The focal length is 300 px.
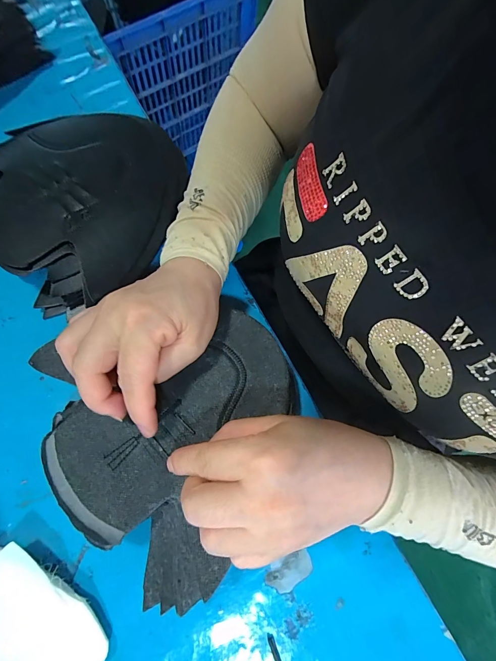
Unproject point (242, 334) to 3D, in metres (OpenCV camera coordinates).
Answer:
(-0.005, 0.004, 0.242)

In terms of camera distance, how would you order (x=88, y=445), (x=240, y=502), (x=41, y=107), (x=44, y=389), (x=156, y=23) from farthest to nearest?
(x=156, y=23)
(x=41, y=107)
(x=44, y=389)
(x=88, y=445)
(x=240, y=502)

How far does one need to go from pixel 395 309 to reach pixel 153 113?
0.83 metres

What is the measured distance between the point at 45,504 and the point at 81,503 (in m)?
0.06

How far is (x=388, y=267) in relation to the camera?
7.07 inches

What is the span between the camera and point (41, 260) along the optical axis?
0.26 m

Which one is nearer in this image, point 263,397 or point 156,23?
point 263,397

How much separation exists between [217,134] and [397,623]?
16.31 inches

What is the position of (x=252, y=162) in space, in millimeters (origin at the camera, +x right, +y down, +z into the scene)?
(2, -144, 275)

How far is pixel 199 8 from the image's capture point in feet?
2.08

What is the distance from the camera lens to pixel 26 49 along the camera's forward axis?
367 mm

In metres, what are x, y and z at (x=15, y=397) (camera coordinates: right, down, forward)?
(-0.206, 0.060, 0.253)

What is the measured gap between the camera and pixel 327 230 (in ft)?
0.64

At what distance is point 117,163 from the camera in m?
0.30

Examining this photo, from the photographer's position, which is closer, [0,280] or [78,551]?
[78,551]

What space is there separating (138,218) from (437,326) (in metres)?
0.26

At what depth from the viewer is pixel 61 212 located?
26.8 cm

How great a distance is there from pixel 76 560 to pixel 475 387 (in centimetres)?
29.5

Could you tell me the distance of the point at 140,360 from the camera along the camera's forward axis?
17.5cm

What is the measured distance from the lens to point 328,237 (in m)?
0.19

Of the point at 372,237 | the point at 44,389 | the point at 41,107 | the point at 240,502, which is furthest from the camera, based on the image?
the point at 41,107

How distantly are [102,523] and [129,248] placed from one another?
223 millimetres

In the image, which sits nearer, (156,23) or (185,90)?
(156,23)
